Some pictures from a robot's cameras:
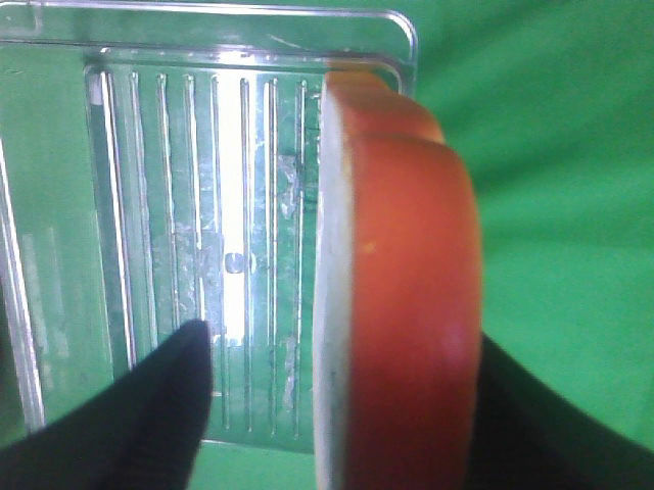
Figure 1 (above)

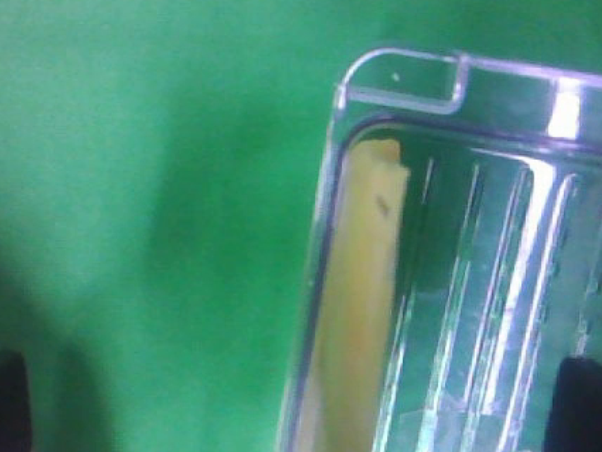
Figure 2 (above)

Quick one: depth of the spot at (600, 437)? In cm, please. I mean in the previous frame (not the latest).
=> 7 centimetres
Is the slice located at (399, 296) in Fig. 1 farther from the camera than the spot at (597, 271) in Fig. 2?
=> No
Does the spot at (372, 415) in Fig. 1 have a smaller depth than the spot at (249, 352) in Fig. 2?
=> Yes
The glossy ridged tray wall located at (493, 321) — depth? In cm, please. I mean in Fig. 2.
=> 17 centimetres
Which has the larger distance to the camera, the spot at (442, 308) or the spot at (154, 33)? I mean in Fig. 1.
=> The spot at (154, 33)
